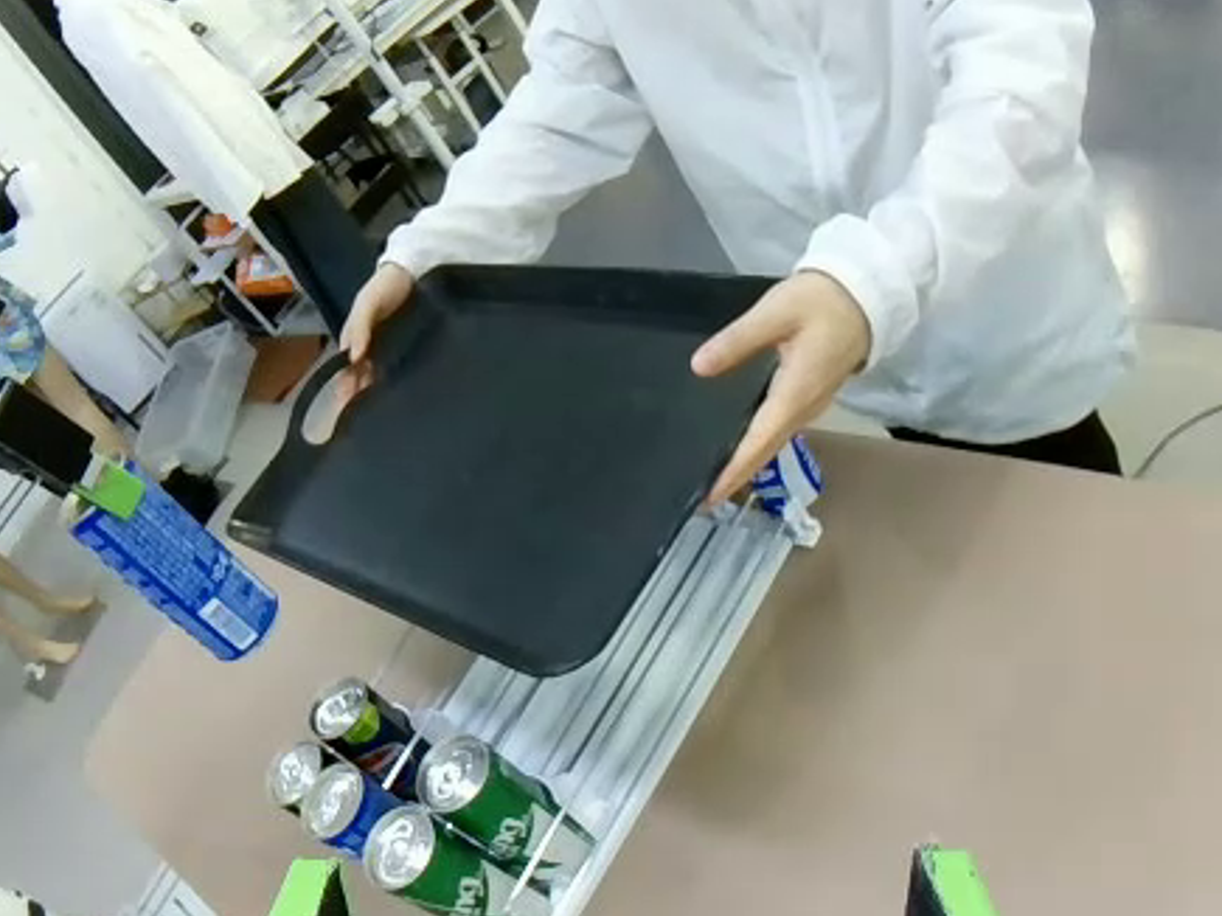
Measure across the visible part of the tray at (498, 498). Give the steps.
Real size ≈ 26.3 cm
Edge pixels: (408, 620), (599, 269)
Size in the image = sqrt((599 - 408)^2 + (620 - 269)^2) = 400 px
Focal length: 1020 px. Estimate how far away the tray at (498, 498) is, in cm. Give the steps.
Distance from the camera = focal length * real size / size in the image = 1020 * 26.3 / 400 = 67.1 cm
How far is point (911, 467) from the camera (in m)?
0.742
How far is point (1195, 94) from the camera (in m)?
2.224
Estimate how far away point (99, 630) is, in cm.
301.4
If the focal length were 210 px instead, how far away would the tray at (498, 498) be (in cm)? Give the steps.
Distance from the camera = focal length * real size / size in the image = 210 * 26.3 / 400 = 13.8 cm
